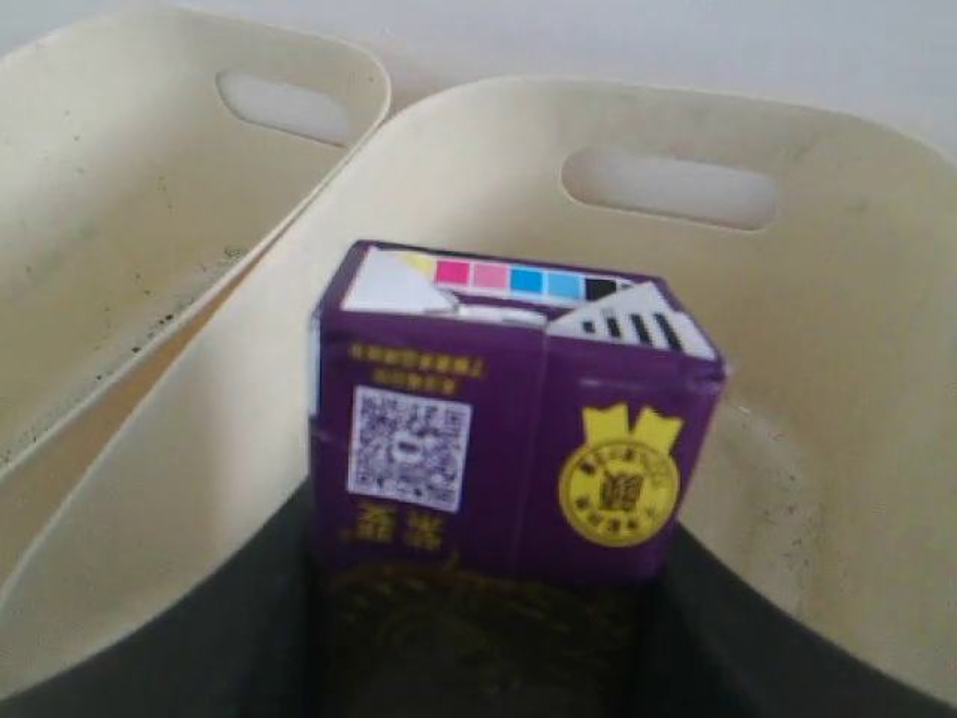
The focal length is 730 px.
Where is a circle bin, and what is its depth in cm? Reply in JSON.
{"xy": [815, 569], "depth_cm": 27.0}
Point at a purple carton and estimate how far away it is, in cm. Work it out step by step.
Location: (513, 412)
Opposite edges: (316, 403), (705, 428)
Apparent size = sqrt((705 - 316)**2 + (428 - 403)**2) = 390 px
Real size ~ 3.9 cm
Depth = focal length * real size / apparent size = 730 * 3.9 / 390 = 7.3 cm
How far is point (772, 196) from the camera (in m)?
0.259
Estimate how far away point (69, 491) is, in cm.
17.1
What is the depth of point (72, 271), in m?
0.348
